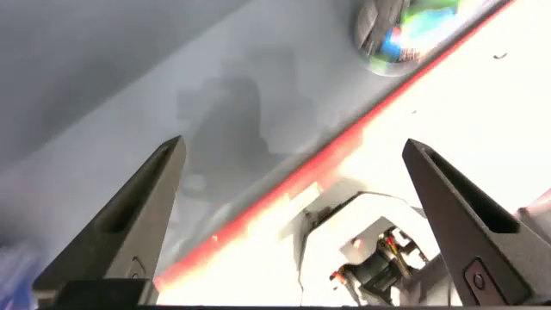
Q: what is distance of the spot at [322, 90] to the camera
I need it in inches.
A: about 10 in
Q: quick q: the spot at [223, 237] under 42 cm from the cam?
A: yes
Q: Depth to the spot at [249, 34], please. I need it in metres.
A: about 0.26 m
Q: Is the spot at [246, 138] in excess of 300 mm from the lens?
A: no
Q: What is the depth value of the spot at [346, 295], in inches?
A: about 38 in
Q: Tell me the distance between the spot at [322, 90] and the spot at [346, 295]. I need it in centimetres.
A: about 91 cm
